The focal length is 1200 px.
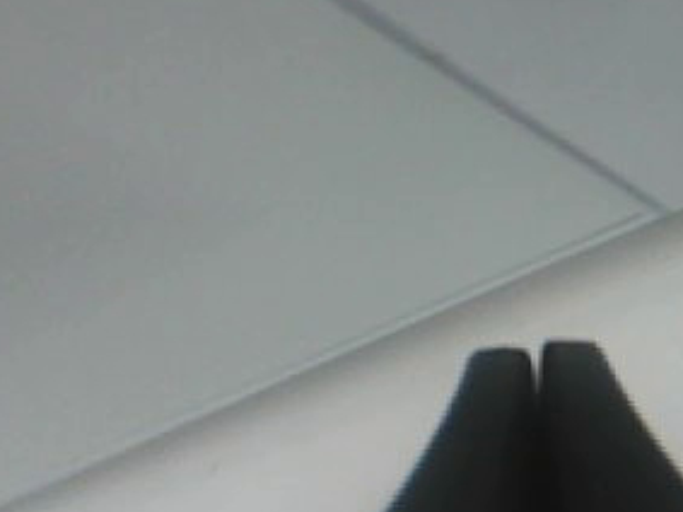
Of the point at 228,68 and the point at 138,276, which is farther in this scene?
the point at 138,276

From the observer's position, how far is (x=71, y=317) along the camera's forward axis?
0.20 m

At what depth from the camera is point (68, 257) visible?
183 mm

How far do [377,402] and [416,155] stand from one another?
84 millimetres

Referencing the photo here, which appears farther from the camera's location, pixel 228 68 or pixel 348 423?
pixel 348 423

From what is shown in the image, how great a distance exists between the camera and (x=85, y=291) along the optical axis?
0.19 metres

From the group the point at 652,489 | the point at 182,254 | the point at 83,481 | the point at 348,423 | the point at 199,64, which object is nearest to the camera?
the point at 652,489

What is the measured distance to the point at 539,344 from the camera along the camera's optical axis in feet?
0.68

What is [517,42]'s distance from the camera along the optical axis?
0.14 m

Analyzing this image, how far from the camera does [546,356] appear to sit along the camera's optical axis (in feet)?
0.38

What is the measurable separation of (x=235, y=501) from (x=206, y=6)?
139 millimetres

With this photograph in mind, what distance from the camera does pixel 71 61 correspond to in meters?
0.14

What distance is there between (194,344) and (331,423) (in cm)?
4.2

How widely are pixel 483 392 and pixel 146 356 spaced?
11.5 cm

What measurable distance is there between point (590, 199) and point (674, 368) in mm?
36

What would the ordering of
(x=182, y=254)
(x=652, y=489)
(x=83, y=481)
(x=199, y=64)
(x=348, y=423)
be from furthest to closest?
(x=83, y=481) → (x=348, y=423) → (x=182, y=254) → (x=199, y=64) → (x=652, y=489)

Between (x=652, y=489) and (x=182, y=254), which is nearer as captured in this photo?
(x=652, y=489)

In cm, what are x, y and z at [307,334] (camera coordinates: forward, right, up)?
(20.5, -0.5, -1.3)

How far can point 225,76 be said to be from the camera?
0.14 meters

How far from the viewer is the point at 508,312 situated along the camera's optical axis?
0.21 metres

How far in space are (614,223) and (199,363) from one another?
78 mm

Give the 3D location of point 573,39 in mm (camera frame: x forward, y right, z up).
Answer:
(136, 26, 25)

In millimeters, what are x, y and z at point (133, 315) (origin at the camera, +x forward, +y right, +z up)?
(198, -32, -9)
